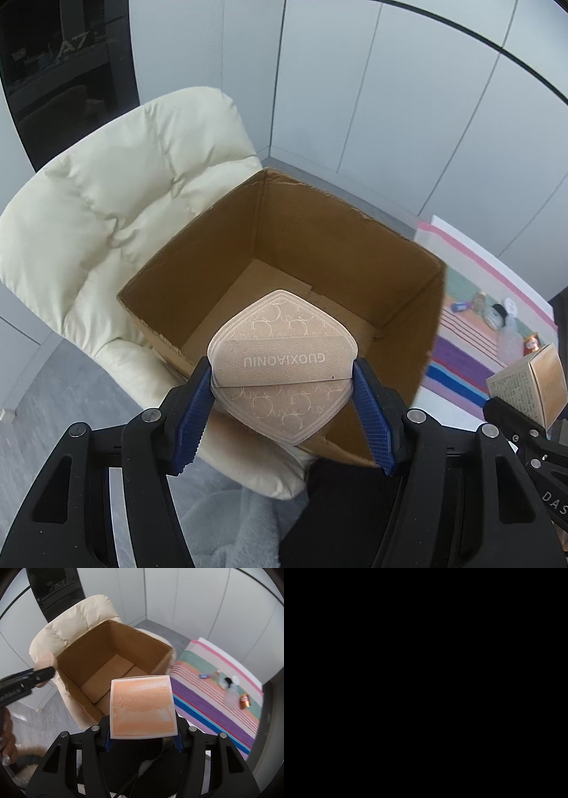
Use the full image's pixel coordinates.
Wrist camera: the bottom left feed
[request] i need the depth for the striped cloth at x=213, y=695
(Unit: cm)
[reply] roughly 38.8 cm
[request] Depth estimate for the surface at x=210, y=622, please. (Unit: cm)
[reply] roughly 81.4 cm
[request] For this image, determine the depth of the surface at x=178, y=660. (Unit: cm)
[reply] roughly 49.1 cm
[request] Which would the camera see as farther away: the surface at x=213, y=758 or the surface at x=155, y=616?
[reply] the surface at x=155, y=616
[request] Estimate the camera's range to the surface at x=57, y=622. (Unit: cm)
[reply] roughly 35.2 cm
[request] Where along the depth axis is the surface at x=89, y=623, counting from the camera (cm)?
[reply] roughly 47.6 cm
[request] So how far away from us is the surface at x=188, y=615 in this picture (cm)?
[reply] roughly 95.1 cm
